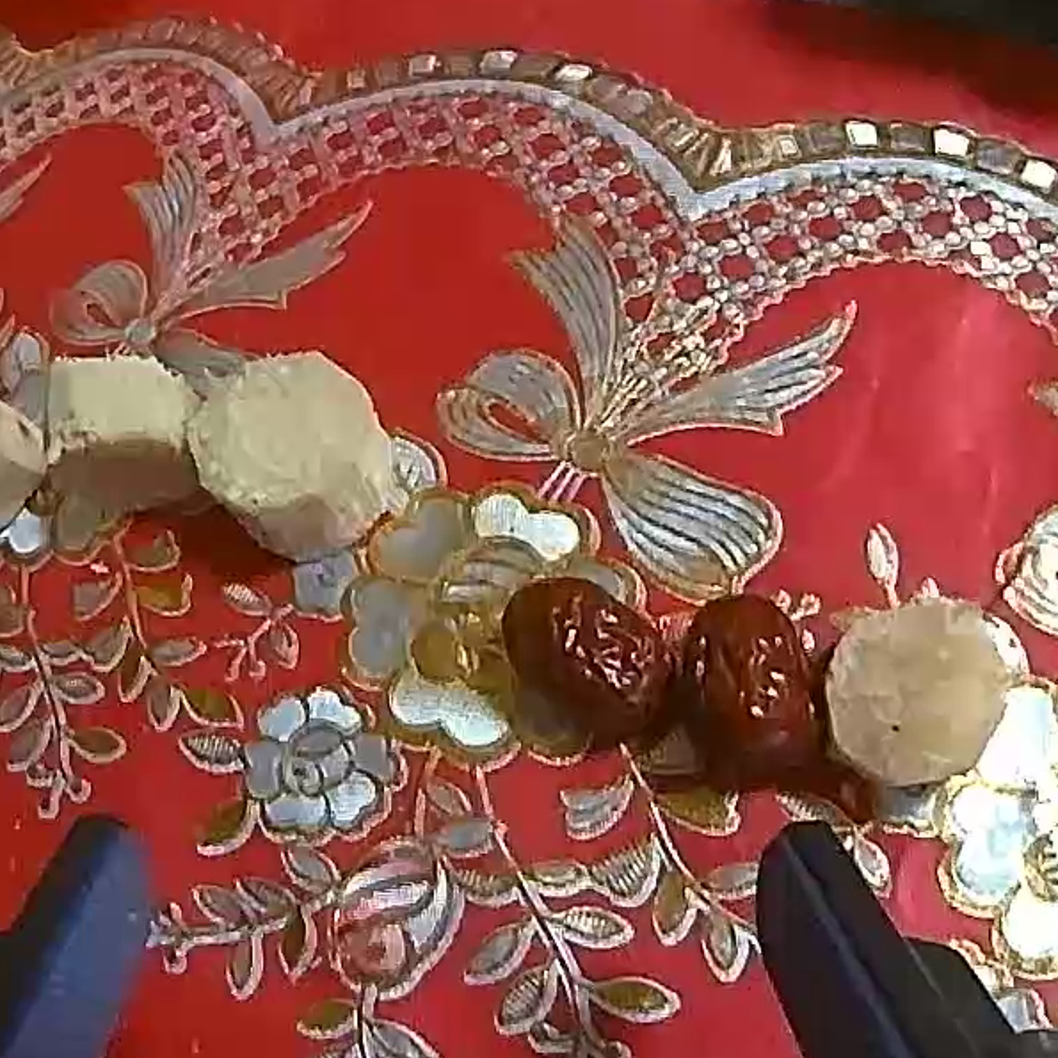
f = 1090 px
Compared with 20 millimeters, is the pale peeled chunk at x=292, y=448 wider? (yes/no)
=> yes
Right or left: which way would the pale peeled chunk at x=292, y=448 need to move to be horizontally centred in the frame?
=> right
